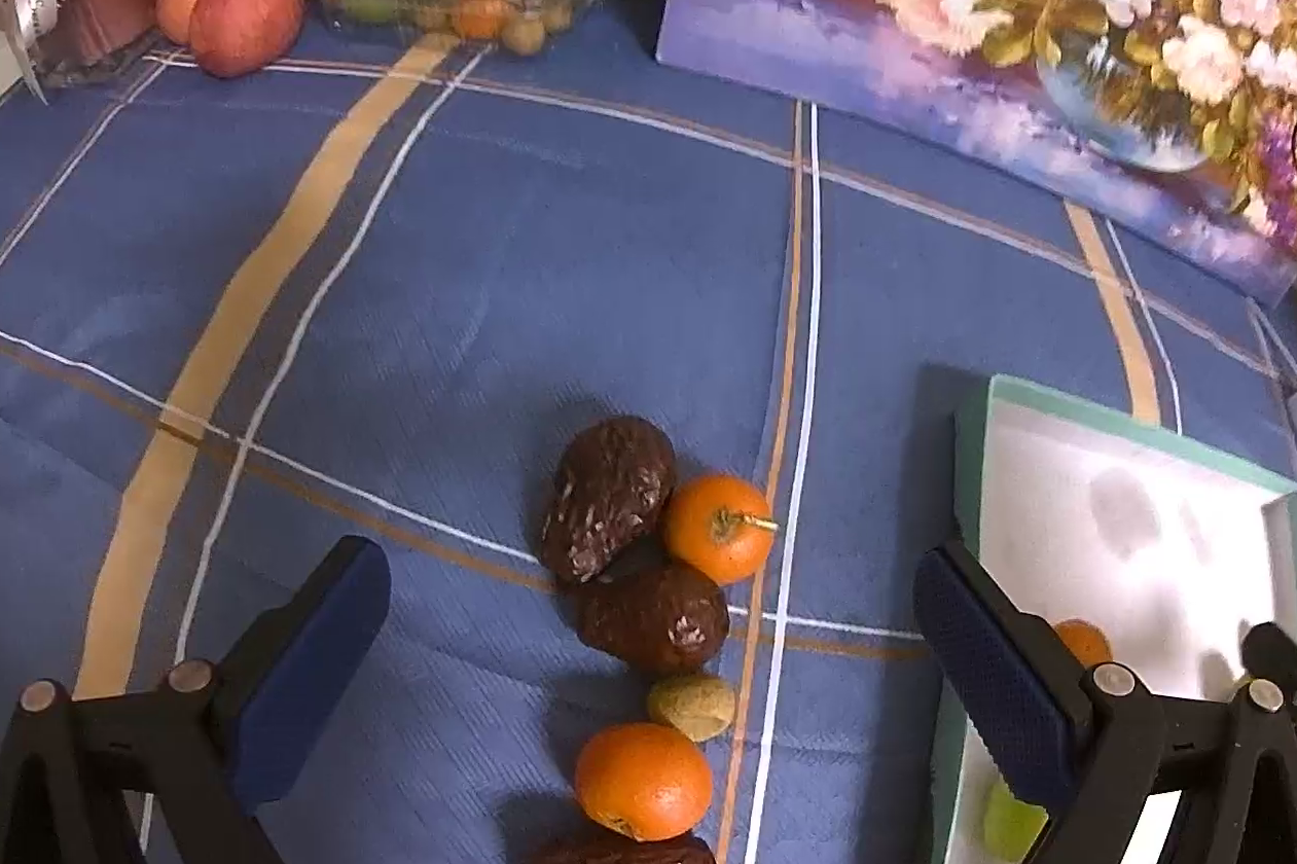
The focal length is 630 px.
Q: Which side of the image would the small yellow fruit located at 695,706 move toward on its way to the peach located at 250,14, the left or the right?
A: left
Q: Hey, can you tell me if the wrinkled brown fruit located at 615,474 is narrower than 2 cm?
A: no
Q: Which side of the image would the peach move toward on its way to the wrinkled brown fruit located at 615,474, the left or the right?
A: right
